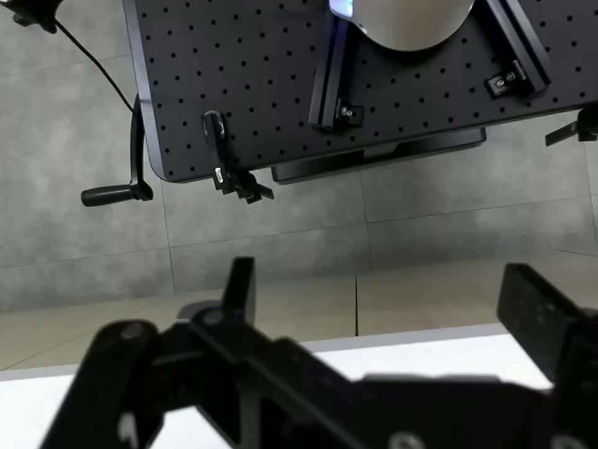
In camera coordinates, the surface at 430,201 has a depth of 1.31 m.
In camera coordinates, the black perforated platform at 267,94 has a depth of 0.60 m.
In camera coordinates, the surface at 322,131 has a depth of 0.60 m.
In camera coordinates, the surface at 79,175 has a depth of 1.44 m.
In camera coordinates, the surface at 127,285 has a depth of 1.43 m.
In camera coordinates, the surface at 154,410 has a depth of 0.11 m.
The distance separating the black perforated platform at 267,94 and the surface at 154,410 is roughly 0.54 m.
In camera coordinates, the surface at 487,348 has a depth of 0.44 m.
